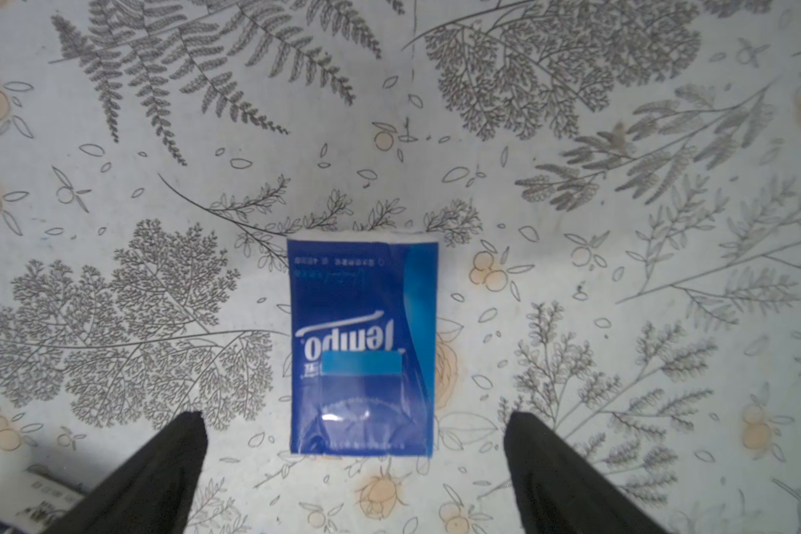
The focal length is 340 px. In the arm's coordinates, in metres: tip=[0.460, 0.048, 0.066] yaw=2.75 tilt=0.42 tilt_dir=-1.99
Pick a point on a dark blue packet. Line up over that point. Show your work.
Dark blue packet: pixel (360, 348)
Going straight down, the gripper lands at: (356, 396)
Offset right in the picture ≈ 0.001 m
Offset up in the picture ≈ 0.016 m
Picture right, in the arm's axes = (cos(yaw), sin(yaw)) = (cos(2.75), sin(2.75)) = (-0.924, 0.382)
Picture up, in the arm's axes = (-sin(yaw), cos(yaw)) = (-0.382, -0.924)
Move = offset right × picture right + offset up × picture up = 0.001 × (-0.924, 0.382) + 0.016 × (-0.382, -0.924) = (-0.007, -0.014) m
Goal = tip + move = (0.460, 0.048) + (-0.007, -0.014) = (0.453, 0.034) m
Length of the move = √((-0.007)² + (-0.014)²) = 0.016 m
Already lined up (within 0.02 m)? 0.016 < 0.02, so yes
